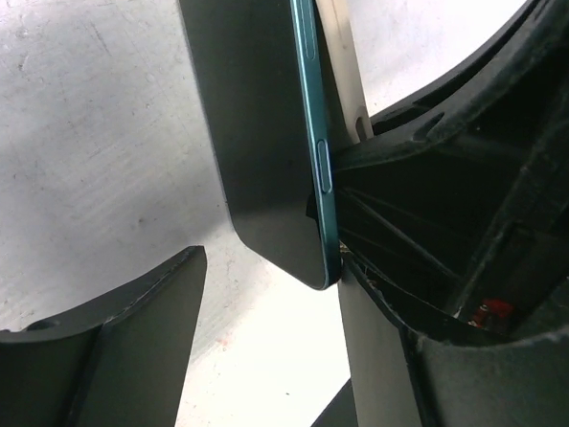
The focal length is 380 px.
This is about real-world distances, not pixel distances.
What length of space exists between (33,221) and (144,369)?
82mm

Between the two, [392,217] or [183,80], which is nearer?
[392,217]

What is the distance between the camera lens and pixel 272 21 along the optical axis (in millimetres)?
110

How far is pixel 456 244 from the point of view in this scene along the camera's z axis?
0.340ft

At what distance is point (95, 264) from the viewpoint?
0.495 feet

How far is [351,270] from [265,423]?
175 mm

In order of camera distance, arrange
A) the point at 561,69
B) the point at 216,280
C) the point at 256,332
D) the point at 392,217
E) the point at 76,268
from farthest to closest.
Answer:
the point at 256,332 → the point at 216,280 → the point at 76,268 → the point at 392,217 → the point at 561,69

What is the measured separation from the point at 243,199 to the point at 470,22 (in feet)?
0.836

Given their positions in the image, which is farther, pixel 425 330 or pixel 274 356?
pixel 274 356

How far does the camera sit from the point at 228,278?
19.7 centimetres

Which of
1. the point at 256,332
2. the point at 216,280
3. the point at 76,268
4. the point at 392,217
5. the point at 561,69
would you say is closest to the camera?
the point at 561,69

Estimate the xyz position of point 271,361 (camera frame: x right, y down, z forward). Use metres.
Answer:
(-0.008, 0.092, 0.234)

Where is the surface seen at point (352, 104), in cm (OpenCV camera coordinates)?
(2.1, -3.5, 12.0)

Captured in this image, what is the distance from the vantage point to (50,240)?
0.138 metres

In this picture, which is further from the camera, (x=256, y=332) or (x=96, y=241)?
(x=256, y=332)

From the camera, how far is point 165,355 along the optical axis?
102mm

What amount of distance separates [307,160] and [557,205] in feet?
0.217

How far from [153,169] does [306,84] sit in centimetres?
8.1

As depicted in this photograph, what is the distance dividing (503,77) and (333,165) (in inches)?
2.39

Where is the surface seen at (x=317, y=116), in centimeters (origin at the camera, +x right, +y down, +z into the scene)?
(1.0, -2.9, 11.3)

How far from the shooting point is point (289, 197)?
0.134m

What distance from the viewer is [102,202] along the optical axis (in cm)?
14.8

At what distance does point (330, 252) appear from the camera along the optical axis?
0.127 m
